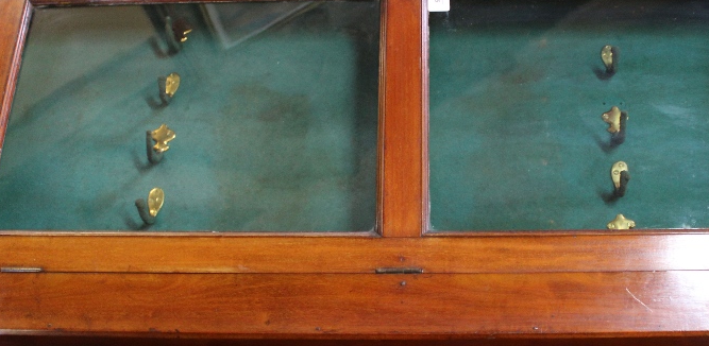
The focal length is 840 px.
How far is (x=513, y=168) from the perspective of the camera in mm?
1042

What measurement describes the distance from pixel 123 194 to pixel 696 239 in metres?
0.70

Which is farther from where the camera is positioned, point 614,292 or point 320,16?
point 320,16

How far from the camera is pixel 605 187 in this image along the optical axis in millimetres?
1023

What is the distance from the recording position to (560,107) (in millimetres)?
1086

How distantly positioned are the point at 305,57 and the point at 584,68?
372mm

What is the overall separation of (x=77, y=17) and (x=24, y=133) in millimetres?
182

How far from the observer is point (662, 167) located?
1040 mm

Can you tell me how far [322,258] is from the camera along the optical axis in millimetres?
979

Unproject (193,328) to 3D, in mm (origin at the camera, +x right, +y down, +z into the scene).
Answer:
(-182, 177, 965)

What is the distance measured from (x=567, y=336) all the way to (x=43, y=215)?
0.65 meters

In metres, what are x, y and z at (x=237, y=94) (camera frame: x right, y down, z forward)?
(-0.15, -0.10, 1.13)

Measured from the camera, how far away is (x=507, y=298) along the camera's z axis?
3.10ft

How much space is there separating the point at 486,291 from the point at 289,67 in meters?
0.41

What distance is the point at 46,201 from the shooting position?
1.07 m

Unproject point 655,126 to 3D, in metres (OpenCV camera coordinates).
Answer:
(0.39, -0.06, 1.07)

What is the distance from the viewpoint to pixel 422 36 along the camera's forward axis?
109 cm

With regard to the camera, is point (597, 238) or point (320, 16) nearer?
point (597, 238)

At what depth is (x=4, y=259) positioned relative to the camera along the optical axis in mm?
1016

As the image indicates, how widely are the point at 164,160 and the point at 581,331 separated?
56cm
